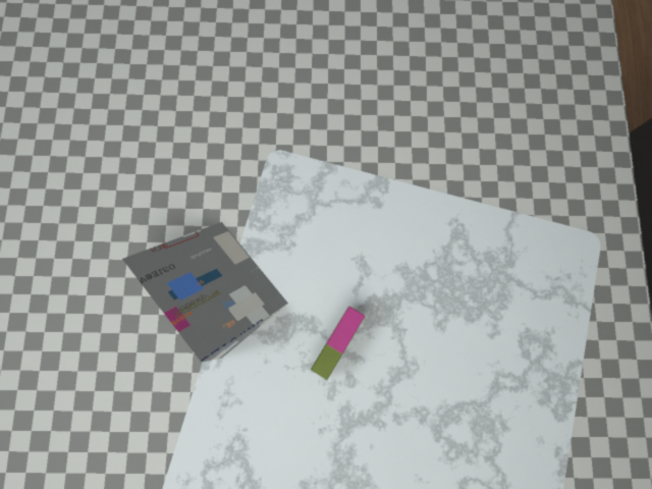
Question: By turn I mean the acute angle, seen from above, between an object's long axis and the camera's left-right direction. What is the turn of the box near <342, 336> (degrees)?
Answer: roughly 58°

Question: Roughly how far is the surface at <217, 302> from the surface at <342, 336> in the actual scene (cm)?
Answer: roughly 9.9 cm

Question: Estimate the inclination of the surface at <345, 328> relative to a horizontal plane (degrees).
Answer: roughly 0°

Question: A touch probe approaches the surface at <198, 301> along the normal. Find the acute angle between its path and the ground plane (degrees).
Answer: roughly 45°

